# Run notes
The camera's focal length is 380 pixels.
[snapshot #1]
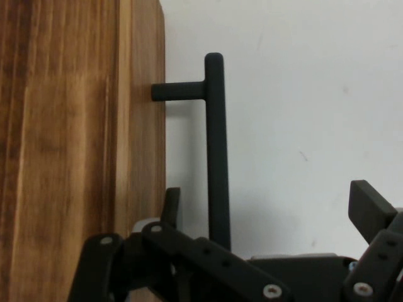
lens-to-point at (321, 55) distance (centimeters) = 33.0
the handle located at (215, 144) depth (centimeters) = 26.4
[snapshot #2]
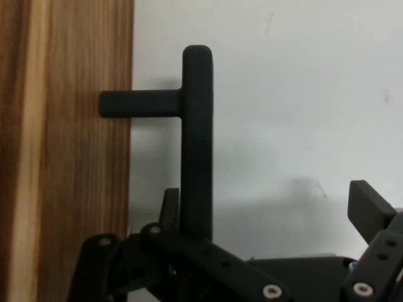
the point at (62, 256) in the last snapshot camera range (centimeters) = 15.3
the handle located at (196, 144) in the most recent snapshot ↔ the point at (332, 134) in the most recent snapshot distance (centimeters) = 9.2
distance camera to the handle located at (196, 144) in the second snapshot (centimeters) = 17.4
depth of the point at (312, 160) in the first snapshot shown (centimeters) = 31.0
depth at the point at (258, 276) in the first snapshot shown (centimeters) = 10.0
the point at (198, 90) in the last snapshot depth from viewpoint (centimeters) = 17.6
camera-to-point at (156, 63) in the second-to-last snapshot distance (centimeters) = 30.5
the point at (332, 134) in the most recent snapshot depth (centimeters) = 22.2
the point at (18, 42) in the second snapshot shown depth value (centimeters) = 13.8
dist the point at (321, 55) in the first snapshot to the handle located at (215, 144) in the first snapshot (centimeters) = 13.8
